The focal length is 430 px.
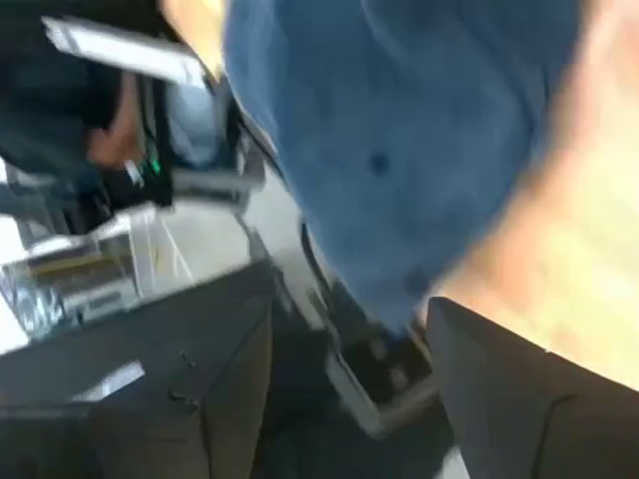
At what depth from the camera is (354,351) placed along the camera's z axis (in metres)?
0.23

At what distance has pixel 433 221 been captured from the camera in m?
0.17

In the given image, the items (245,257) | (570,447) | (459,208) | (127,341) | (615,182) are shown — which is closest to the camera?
(570,447)

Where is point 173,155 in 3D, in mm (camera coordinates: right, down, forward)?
(-200, -116, 588)

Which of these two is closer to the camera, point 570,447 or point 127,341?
point 570,447

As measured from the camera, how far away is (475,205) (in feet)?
0.54

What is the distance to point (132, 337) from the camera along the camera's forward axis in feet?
6.71

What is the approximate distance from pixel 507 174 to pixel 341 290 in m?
0.13

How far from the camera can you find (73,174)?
0.57 metres

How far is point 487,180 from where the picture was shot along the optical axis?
0.16 meters

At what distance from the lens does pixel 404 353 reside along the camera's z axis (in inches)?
9.07

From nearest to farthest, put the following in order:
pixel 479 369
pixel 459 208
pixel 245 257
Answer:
pixel 479 369, pixel 459 208, pixel 245 257

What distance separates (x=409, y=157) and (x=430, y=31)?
0.162ft

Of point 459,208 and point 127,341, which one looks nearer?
point 459,208

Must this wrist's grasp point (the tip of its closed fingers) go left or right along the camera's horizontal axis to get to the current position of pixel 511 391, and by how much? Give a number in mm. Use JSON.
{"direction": "right", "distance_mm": 23}

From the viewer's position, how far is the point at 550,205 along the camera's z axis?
0.16m

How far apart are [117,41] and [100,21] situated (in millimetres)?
44

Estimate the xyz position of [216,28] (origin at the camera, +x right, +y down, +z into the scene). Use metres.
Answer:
(-0.086, -0.176, 0.359)

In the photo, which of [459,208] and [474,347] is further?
[459,208]

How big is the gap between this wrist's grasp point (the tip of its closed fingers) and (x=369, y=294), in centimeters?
7.7

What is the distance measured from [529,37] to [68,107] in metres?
1.07

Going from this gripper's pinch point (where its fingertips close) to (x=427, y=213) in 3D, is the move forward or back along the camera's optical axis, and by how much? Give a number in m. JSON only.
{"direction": "forward", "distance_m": 0.067}

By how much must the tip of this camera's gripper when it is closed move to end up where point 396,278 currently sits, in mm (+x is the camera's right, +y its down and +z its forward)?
(23, -3, 71)

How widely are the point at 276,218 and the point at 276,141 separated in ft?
7.13

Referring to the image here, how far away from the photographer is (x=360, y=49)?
16.8 centimetres

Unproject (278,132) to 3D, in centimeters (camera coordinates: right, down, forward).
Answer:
(-1.9, -5.0, 20.4)

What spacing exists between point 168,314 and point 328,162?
85.44 inches
